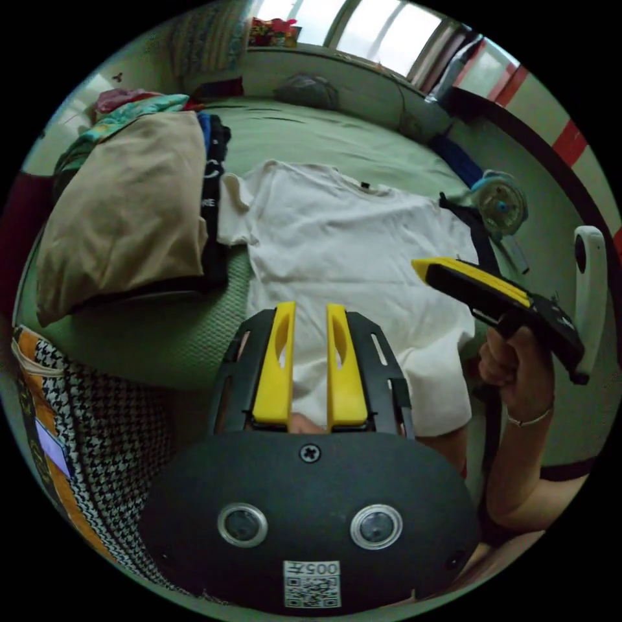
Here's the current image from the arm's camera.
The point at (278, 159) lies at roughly 15.3 inches from the camera.
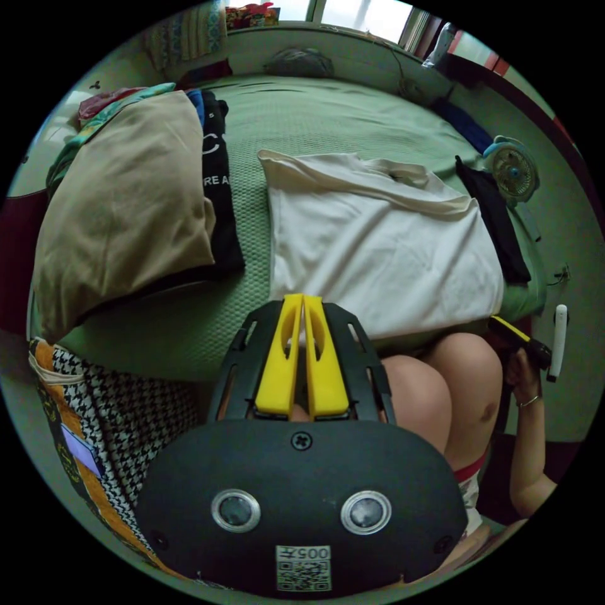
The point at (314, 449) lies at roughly 1.8 inches from the camera.
